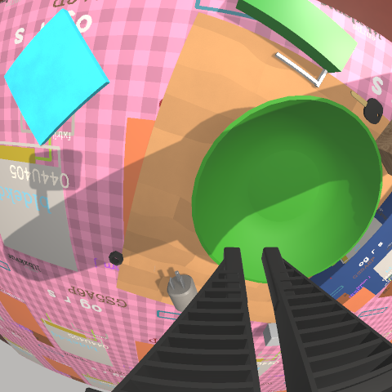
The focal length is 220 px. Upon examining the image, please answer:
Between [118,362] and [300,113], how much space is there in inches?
24.68

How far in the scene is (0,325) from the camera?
1.548 ft

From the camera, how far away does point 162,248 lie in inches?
9.83

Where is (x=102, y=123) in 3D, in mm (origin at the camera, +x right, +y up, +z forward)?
(-91, 69, 192)

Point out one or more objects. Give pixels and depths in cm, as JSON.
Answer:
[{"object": "hex key", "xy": [302, 71], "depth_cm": 15.7}, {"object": "nut", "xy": [114, 259], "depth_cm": 25.9}, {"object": "tile", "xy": [54, 77], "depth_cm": 16.3}, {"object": "block", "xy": [305, 29], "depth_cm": 12.6}, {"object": "charger", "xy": [181, 291], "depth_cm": 23.8}, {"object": "bowl", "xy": [288, 186], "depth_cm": 20.5}]

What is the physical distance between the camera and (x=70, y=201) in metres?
0.230

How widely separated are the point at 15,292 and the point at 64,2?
0.526 metres

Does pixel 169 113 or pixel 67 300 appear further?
pixel 67 300

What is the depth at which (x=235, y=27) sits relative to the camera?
149 mm

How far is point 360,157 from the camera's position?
0.162m

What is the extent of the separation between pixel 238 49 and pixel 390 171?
0.211 metres

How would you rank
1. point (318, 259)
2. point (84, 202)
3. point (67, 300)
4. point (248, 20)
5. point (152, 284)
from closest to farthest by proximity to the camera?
point (248, 20)
point (318, 259)
point (84, 202)
point (152, 284)
point (67, 300)

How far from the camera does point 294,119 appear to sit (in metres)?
0.163

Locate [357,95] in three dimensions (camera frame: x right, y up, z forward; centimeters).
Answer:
(15.8, 10.0, 16.1)

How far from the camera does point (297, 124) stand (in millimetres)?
168

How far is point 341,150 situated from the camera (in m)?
0.173

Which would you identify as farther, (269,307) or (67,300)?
(67,300)

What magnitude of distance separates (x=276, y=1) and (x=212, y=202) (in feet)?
0.604
